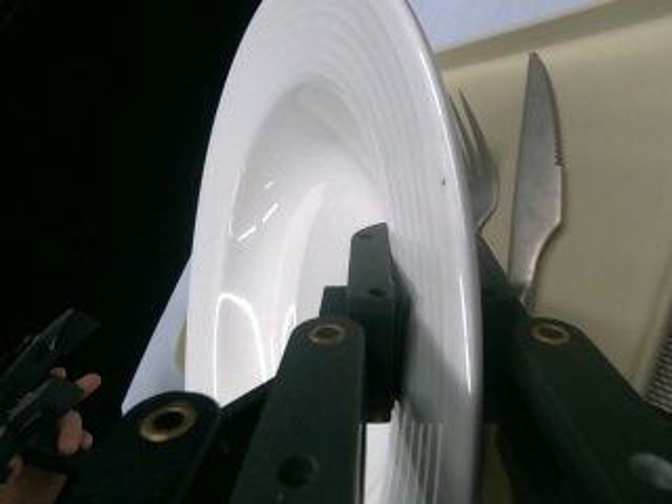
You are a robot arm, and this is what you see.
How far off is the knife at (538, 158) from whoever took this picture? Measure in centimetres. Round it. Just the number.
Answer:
18
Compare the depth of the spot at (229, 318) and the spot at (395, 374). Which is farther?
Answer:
spot at (229, 318)
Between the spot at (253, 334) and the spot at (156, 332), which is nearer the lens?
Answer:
spot at (253, 334)
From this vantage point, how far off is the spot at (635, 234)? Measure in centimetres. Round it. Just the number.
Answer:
14
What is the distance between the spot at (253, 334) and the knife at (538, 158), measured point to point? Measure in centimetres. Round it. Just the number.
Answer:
15
